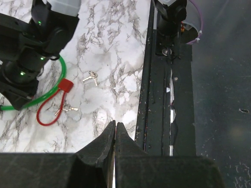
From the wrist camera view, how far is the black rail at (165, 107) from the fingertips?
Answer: around 13.0 in
